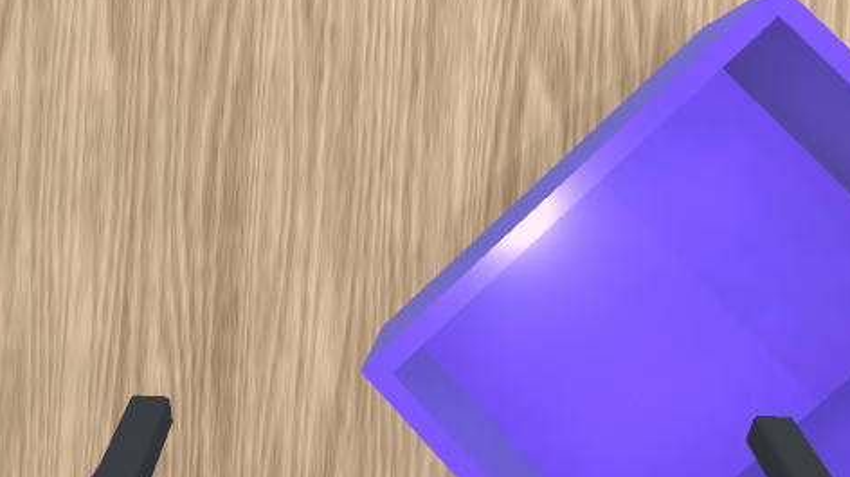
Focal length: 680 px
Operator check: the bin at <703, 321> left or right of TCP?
Right

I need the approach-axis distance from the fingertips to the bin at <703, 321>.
Roughly 14 centimetres

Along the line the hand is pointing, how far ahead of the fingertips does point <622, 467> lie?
Roughly 11 centimetres

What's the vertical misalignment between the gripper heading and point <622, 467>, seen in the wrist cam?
14 centimetres down

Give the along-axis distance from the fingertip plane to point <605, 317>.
Roughly 14 centimetres

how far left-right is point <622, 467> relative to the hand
9 centimetres to the right

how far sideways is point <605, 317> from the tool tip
8 centimetres to the right

